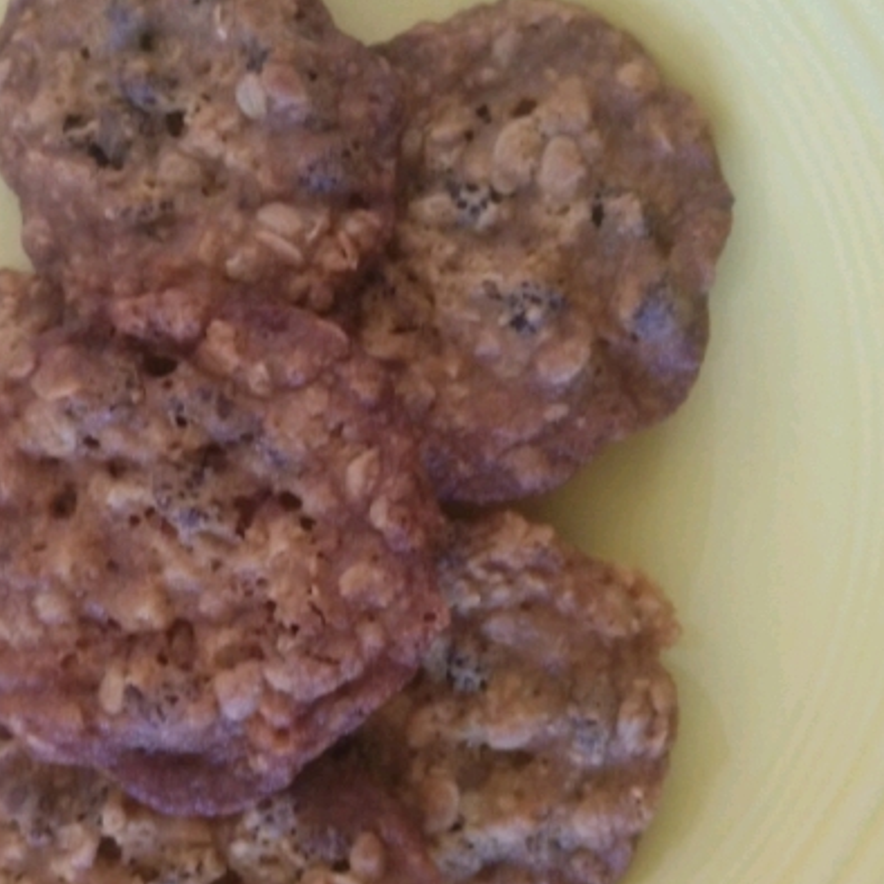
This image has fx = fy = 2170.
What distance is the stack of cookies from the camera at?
~33 cm
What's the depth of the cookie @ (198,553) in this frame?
~32 cm
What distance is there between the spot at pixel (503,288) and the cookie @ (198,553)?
~6 cm
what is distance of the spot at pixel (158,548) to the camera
~33 cm
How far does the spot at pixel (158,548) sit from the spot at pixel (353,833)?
~5 cm
